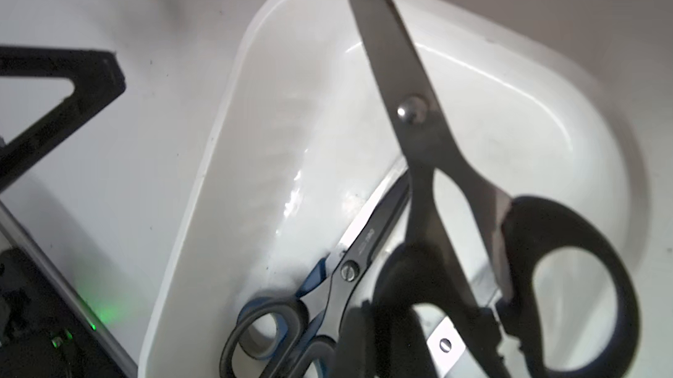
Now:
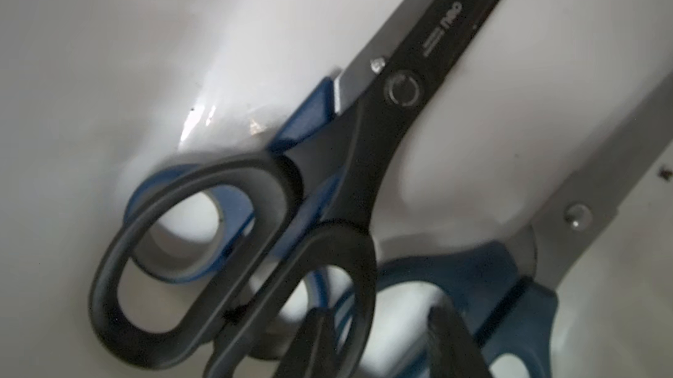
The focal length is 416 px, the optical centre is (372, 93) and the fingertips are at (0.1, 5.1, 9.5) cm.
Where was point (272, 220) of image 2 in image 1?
[292, 329]
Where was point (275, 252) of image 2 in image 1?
[295, 347]
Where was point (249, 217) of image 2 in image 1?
[287, 330]
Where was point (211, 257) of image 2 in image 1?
[273, 347]
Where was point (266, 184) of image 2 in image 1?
[292, 315]
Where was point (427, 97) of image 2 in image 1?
[362, 271]
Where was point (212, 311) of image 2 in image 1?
[269, 375]
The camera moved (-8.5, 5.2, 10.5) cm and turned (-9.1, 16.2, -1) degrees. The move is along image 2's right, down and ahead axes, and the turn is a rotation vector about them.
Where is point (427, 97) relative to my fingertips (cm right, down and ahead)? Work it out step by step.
Match in image 1: (362, 271)
Lens distortion: small
Without the rotation = (362, 271) rotated by (9.1, -16.2, 1) degrees = (241, 202)
Shift in x = 241 - 427 = -186 px
Pixels from centre = 241 - 372 = -131 px
Depth = (focal length * move right - pixels from centre * move ahead) / shift = (416 * (-8.5) - (-131) * 10.5) / (-186) = (-3536 - (-1375.5)) / (-186) = -2160.5 / (-186) = 11.6 cm
Right of the camera = (x - centre x) * depth / focal length = (427 - 372) * 11.6 / 416 = 1.5 cm
Down from the camera = (y - centre y) * depth / focal length = (97 - 93) * 11.6 / 416 = 0.1 cm
Offset = (right, down, depth) - fingertips = (1.5, 0.1, 11.6) - (0.1, 5.1, 9.5) = (1.4, -5.0, 2.1) cm
Between the fingers? no
